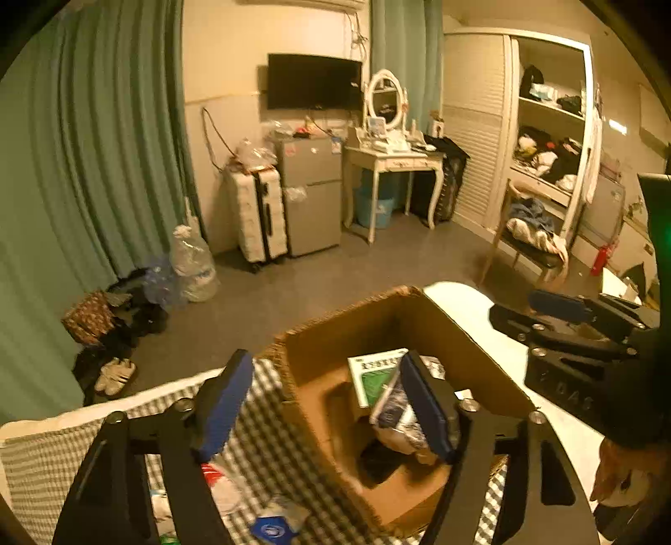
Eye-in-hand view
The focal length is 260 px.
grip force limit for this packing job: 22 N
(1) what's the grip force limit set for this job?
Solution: 22 N
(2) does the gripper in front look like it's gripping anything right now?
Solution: its jaws are open on either side of the cardboard box's edge, and it doesn't clearly seem to be gripping anything.
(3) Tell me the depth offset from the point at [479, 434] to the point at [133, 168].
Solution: approximately 1166 millimeters
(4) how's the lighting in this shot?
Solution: warm, slightly yellowish indoor light
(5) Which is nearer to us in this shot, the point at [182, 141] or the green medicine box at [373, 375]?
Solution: the green medicine box at [373, 375]
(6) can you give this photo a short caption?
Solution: a robot gripper works over an open cardboard box on a checkered cloth in a lived-in room.
